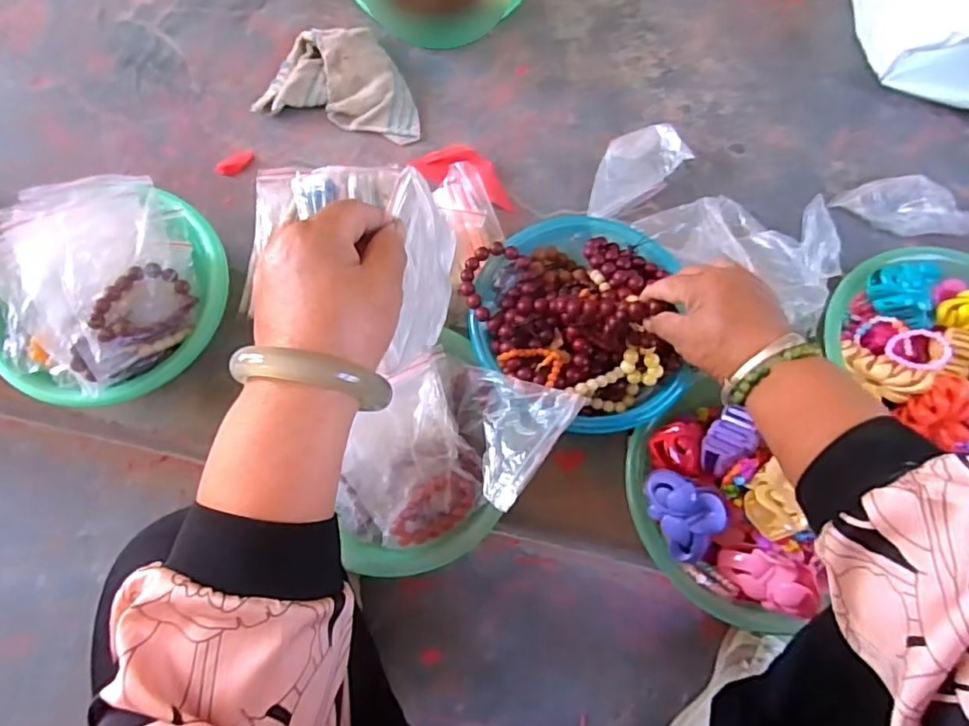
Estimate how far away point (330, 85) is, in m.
0.722
